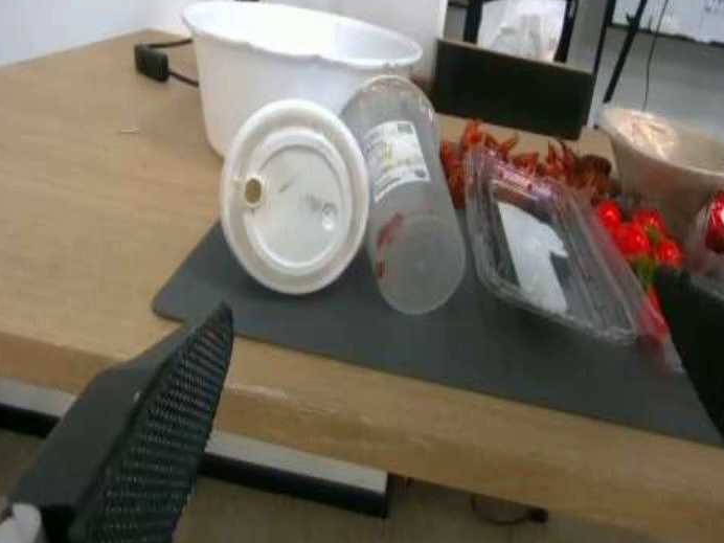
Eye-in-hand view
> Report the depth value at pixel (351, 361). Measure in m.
About 0.267 m
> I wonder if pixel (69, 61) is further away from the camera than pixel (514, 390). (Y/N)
Y
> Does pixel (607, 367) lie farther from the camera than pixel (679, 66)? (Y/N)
N
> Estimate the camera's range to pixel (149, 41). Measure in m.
About 0.781 m
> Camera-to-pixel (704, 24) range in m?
About 2.217 m
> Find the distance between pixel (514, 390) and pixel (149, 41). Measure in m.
About 0.720 m
